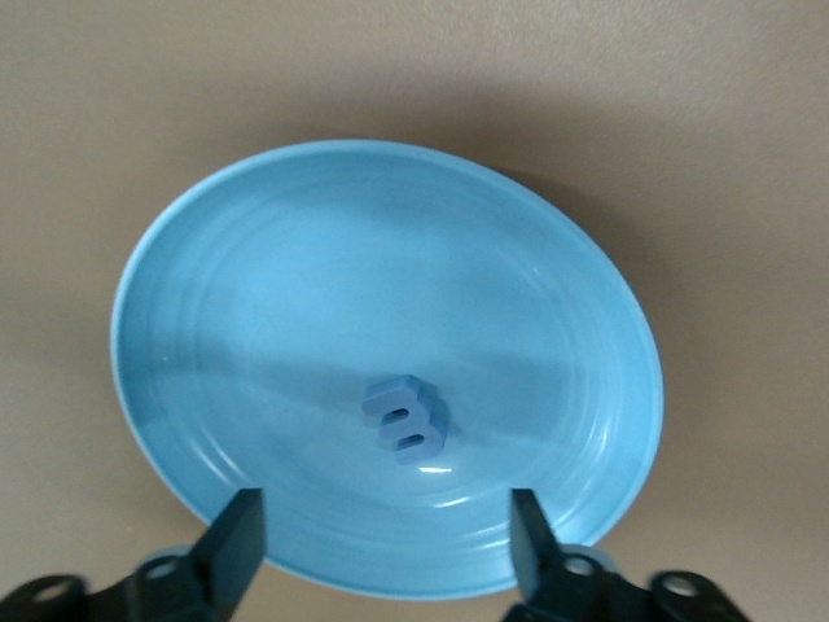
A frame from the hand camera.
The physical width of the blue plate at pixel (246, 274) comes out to 19.0 cm.
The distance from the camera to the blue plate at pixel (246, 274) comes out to 18.1 cm.
